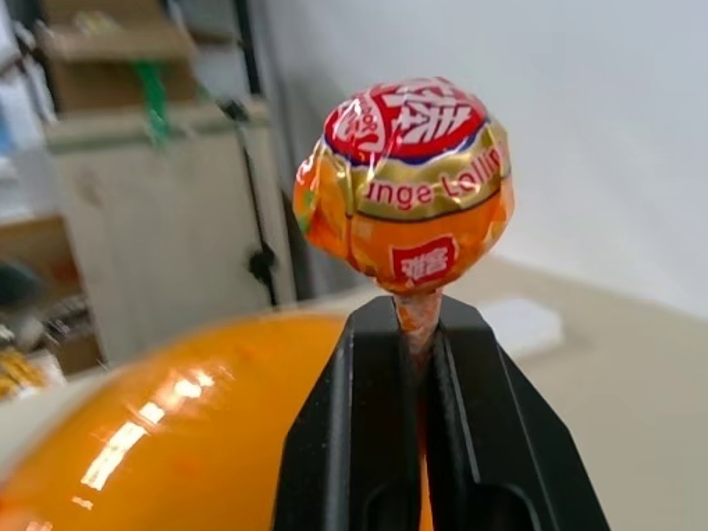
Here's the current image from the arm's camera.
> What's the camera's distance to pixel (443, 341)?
Around 7.7 cm.
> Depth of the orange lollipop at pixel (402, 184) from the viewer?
Approximately 6.8 cm.
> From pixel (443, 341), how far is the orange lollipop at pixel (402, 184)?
Looks like 2.3 cm.
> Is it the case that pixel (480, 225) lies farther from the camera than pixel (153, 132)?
no
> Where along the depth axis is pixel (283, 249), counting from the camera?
Its depth is about 105.3 cm.
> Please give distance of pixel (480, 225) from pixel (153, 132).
About 94.4 cm apart.
